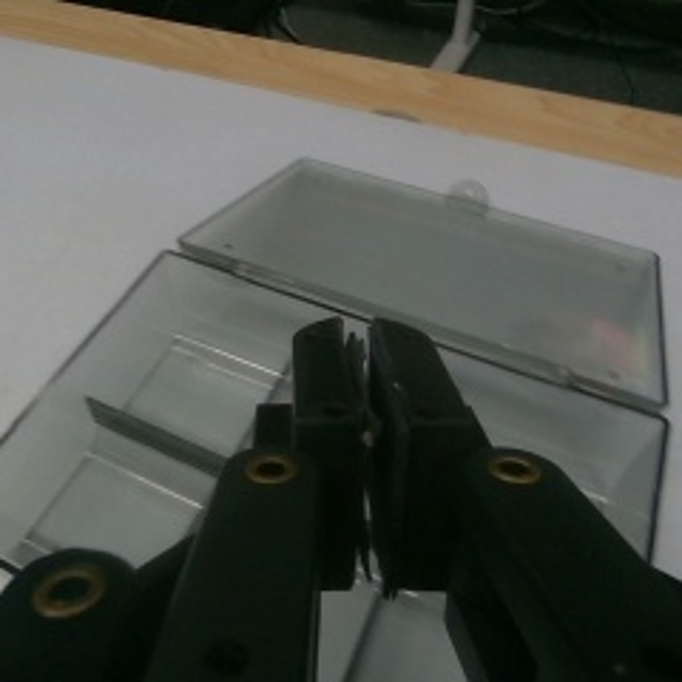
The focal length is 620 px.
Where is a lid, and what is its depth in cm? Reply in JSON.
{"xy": [532, 294], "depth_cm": 27.7}
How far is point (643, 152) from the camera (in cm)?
36.9
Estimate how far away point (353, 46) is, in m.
1.624
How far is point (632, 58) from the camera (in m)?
1.567
